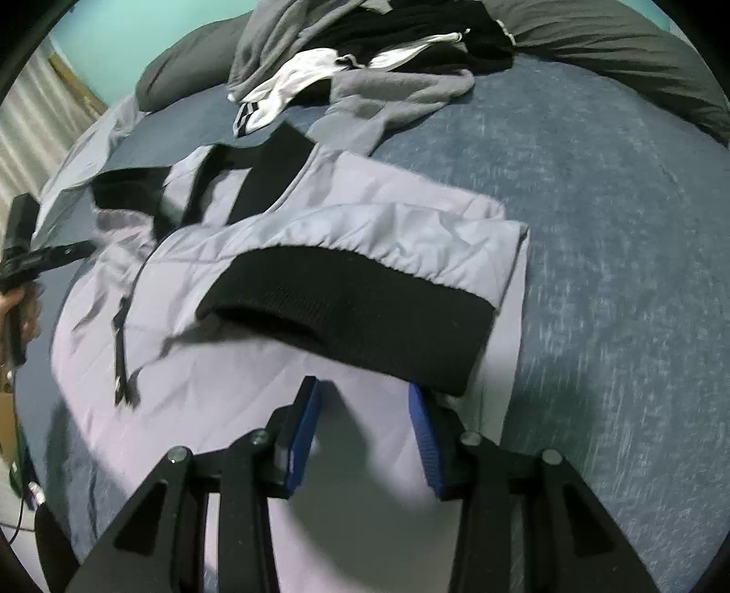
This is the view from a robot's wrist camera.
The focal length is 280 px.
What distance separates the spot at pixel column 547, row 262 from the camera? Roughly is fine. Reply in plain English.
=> From the look of it, the spot at pixel column 547, row 262 is 16cm from the camera.
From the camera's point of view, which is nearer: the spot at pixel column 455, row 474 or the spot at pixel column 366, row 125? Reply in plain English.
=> Comparing the spot at pixel column 455, row 474 with the spot at pixel column 366, row 125, the nearer to the camera is the spot at pixel column 455, row 474.
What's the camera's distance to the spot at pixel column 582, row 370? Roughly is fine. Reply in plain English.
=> From where the picture was taken, the spot at pixel column 582, row 370 is about 13cm away.
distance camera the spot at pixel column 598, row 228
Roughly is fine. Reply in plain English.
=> From where the picture was taken, the spot at pixel column 598, row 228 is about 16cm away.
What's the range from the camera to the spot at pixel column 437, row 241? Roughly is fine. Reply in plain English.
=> The camera's distance to the spot at pixel column 437, row 241 comes out to 14cm.
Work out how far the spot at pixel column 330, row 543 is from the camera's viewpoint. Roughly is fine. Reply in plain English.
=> The picture puts the spot at pixel column 330, row 543 at a depth of 10cm.
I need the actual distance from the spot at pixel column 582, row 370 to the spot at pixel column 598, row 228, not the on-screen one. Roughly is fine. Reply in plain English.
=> Taking depth into account, the spot at pixel column 582, row 370 and the spot at pixel column 598, row 228 are 12cm apart.
